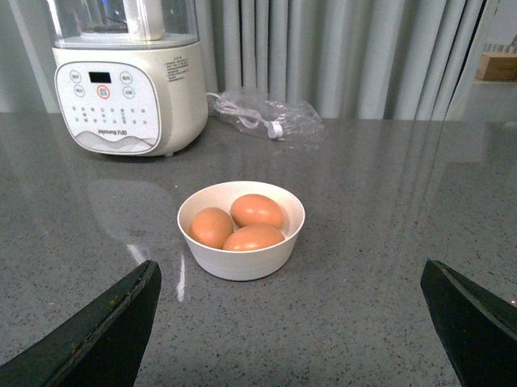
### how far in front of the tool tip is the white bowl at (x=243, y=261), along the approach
0.126 metres

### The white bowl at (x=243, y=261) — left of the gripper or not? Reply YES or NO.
YES

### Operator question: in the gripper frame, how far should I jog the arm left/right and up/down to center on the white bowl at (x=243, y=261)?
0.021 metres left / 0.107 metres down

